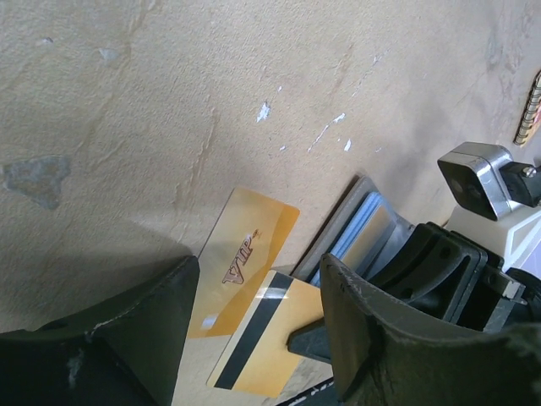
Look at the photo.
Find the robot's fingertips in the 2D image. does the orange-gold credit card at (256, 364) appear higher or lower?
Lower.
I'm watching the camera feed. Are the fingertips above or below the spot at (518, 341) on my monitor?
Above.
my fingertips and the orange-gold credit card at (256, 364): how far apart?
Approx. 11.1 cm.
